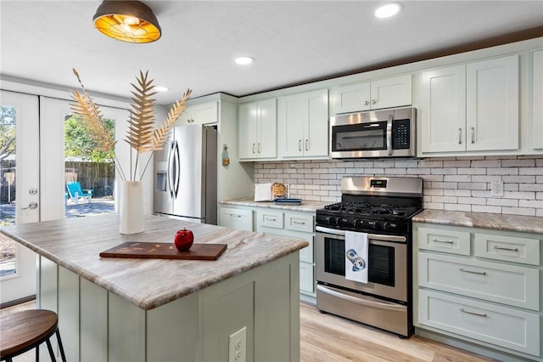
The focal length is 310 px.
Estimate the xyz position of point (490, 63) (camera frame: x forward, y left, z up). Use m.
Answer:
(2.29, -1.64, 0.88)

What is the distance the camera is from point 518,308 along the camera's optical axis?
2035 mm

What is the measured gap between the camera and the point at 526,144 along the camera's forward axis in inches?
86.4

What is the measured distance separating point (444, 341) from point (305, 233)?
4.59ft

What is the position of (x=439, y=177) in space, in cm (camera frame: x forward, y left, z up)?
(281, -154, 4)

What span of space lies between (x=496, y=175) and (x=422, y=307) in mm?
1251

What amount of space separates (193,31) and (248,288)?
174cm

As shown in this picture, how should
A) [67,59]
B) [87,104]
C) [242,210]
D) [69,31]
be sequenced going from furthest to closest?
[242,210] → [67,59] → [69,31] → [87,104]

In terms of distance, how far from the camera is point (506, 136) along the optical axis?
2.24 meters

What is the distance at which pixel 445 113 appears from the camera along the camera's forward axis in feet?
8.19

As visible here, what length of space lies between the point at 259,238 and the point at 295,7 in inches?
53.6

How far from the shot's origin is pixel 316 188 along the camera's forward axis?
3596 millimetres

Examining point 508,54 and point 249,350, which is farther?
point 508,54

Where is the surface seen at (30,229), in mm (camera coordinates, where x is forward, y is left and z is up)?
(1872, 1472, -293)

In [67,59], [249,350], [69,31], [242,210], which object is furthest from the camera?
[242,210]

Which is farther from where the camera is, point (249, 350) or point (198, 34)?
point (198, 34)

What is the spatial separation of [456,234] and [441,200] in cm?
65

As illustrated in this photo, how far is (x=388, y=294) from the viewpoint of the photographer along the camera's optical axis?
2461 millimetres

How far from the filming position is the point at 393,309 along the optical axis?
7.98 feet

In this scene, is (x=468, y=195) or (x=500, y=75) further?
(x=468, y=195)

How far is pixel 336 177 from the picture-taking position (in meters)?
3.42

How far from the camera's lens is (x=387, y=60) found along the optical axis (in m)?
2.71

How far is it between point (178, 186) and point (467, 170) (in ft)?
10.1
